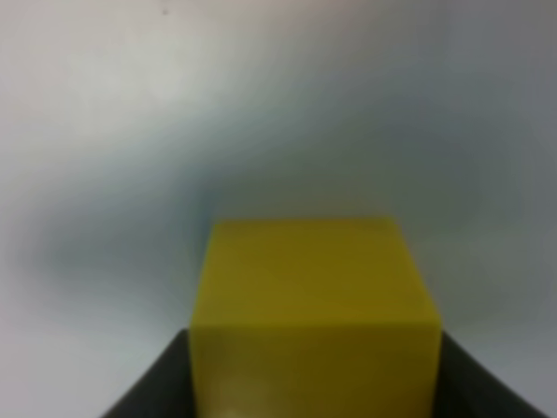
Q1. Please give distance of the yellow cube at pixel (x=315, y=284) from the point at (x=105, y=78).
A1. 5.7 cm

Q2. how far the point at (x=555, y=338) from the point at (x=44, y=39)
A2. 11.0 cm

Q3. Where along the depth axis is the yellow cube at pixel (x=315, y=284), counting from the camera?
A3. 9.9 cm

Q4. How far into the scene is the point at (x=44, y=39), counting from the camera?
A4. 10.8 cm

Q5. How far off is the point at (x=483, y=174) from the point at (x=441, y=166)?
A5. 0.9 cm

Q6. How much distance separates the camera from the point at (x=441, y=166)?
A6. 11.6 cm

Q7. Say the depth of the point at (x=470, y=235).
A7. 12.2 cm

